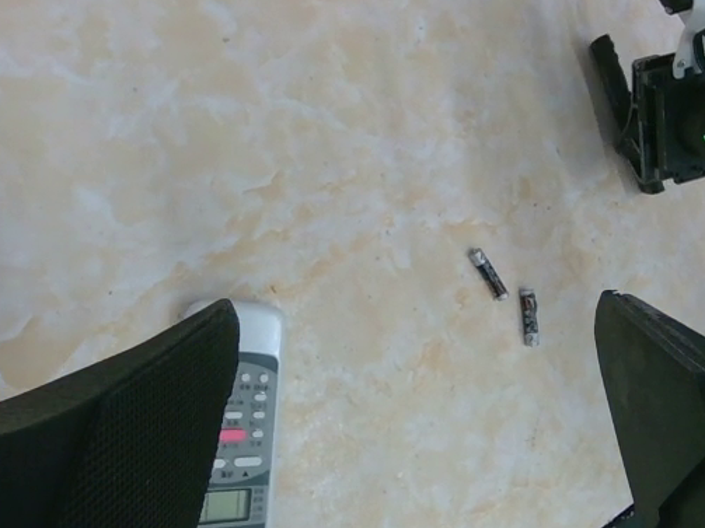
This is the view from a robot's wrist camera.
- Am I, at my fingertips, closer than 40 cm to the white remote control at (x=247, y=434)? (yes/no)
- Yes.
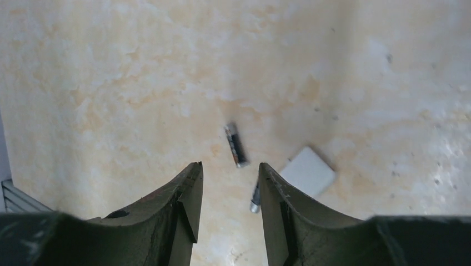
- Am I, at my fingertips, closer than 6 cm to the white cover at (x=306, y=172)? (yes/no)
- No.
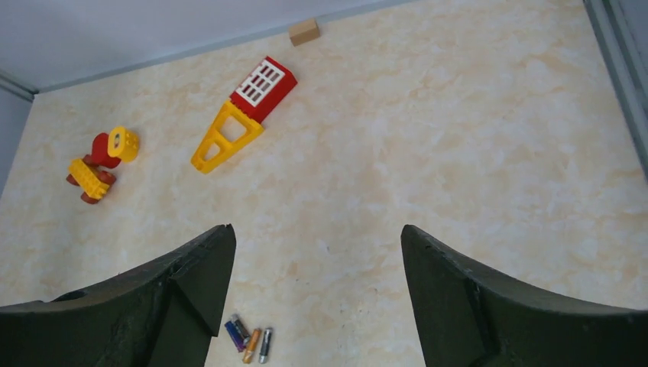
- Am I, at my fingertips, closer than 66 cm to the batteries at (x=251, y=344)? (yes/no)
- Yes.
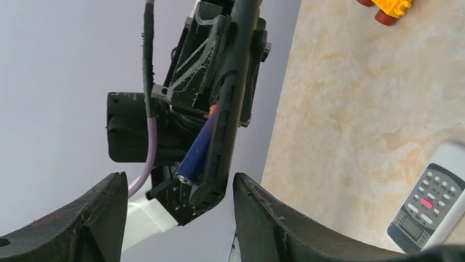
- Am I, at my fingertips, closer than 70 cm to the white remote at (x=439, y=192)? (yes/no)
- Yes.
